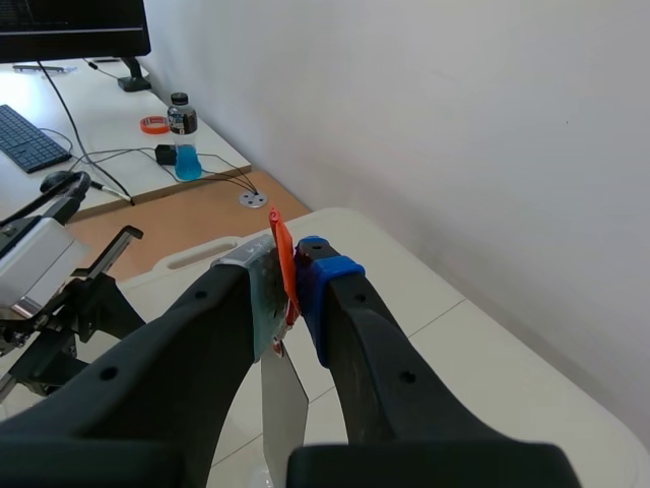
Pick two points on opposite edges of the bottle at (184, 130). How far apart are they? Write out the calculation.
Physical size ≈ 22.8 cm
Opposite edges: (179, 93), (191, 180)
Apparent size = √((191 − 179)² + (180 − 93)²) = 88 px
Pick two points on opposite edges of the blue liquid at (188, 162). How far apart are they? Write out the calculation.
Physical size ≈ 9.1 cm
Opposite edges: (188, 145), (188, 180)
Apparent size = 180 − 145 = 35 px
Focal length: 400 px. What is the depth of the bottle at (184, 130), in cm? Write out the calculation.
Depth = focal length × physical size / apparent size = 400 × 22.8 / 88 = 103.6 cm
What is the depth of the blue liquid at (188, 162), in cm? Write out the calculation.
Depth = focal length × physical size / apparent size = 400 × 9.1 / 35 = 104.0 cm
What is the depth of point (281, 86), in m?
0.953
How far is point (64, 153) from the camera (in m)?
1.066
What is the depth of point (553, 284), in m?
0.599
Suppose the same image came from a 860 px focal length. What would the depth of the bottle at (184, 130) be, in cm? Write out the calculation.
Depth = focal length × physical size / apparent size = 860 × 22.8 / 88 = 222.8 cm
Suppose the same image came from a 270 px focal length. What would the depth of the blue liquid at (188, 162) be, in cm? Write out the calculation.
Depth = focal length × physical size / apparent size = 270 × 9.1 / 35 = 70.2 cm
